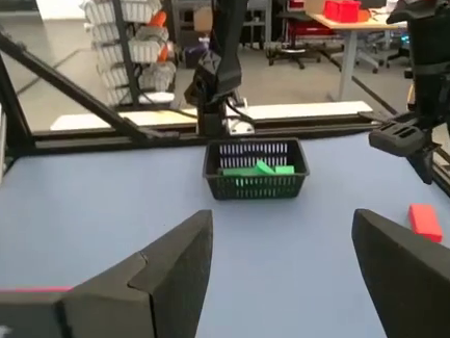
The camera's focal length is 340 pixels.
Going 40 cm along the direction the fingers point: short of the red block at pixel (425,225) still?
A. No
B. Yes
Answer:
A. No
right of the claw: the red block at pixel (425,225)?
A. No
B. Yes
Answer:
B. Yes
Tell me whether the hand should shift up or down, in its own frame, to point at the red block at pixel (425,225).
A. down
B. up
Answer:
A. down
